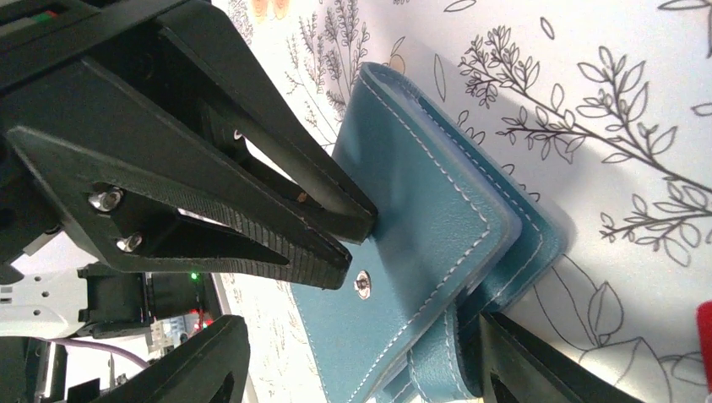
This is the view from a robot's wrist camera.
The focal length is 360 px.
What distance separates the surface at (321, 202) from the camera?
1. 10.8 centimeters
2. 5.5 centimeters
1. 10.8 centimeters
Depth to the surface at (125, 269), please.
1. 51.9 centimeters
2. 11.6 centimeters
3. 5.5 centimeters
4. 24.5 centimeters
2. 11.6 centimeters
Who's closer to the camera, the surface at (475, 63) or the surface at (43, 286)?
1. the surface at (475, 63)
2. the surface at (43, 286)
1. the surface at (475, 63)
how far between the surface at (85, 70) and the surface at (475, 63)
1. 9.1 centimeters
2. 3.4 centimeters
3. 14.8 centimeters
4. 5.6 centimeters
1. 9.1 centimeters
Say the depth of the surface at (379, 127).
1. 6.2 centimeters
2. 10.5 centimeters
2. 10.5 centimeters
depth of the surface at (657, 61)
1. 3.1 centimeters
2. 12.2 centimeters
3. 1.6 centimeters
4. 6.1 centimeters
4. 6.1 centimeters
Compute the depth of the surface at (85, 70) in camera coordinates.
1. 0.7 centimeters
2. 1.6 centimeters
3. 3.6 centimeters
4. 7.8 centimeters
4. 7.8 centimeters
